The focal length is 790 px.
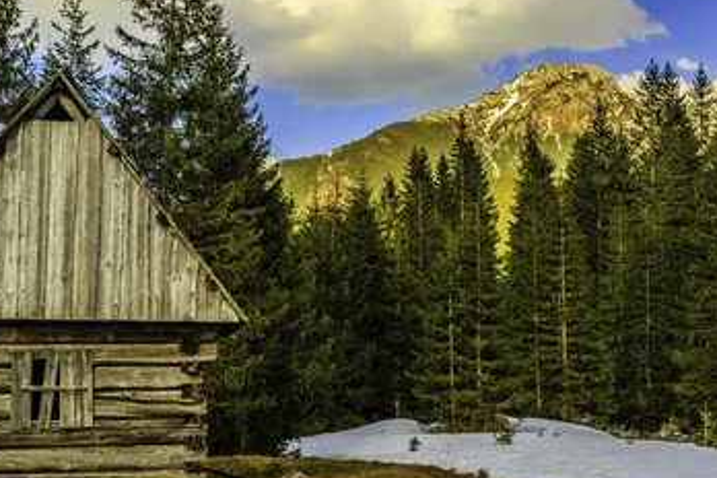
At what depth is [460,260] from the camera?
47438 mm

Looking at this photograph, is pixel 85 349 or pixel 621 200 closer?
pixel 85 349

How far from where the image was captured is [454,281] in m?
47.4

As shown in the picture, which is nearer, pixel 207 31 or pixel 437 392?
pixel 207 31

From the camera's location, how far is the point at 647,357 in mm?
50573

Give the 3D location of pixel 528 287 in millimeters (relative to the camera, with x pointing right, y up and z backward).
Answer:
(11322, -3236, -52667)

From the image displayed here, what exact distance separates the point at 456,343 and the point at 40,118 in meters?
36.1

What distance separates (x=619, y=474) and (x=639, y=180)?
59083mm

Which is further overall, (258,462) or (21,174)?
(258,462)

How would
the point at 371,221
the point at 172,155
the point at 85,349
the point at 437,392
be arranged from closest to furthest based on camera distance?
the point at 85,349, the point at 172,155, the point at 437,392, the point at 371,221

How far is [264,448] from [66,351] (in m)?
11.6

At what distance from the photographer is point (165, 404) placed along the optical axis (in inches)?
595

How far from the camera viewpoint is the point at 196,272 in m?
15.1

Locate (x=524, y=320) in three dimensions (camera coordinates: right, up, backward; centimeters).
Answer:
(1088, -535, -5181)

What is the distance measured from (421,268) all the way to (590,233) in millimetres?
17192

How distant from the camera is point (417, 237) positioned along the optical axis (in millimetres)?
67589

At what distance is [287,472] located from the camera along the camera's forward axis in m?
18.1

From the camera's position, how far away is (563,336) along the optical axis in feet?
165

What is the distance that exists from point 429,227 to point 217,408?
50208 millimetres

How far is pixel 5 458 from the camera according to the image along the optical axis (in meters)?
14.3

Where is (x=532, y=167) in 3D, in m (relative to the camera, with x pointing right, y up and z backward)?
(17.59, 7.17, -80.13)

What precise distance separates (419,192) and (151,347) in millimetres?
64377

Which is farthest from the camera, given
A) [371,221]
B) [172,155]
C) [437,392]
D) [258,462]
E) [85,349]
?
[371,221]
